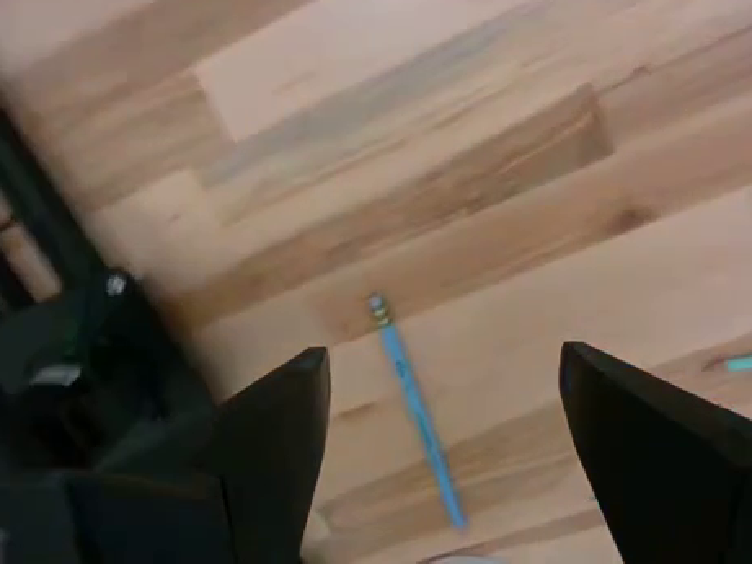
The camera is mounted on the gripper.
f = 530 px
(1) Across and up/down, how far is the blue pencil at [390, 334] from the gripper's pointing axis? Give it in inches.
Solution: left 0.5 inches, down 3.4 inches
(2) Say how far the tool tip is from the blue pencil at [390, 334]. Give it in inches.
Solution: approx. 8.3 inches
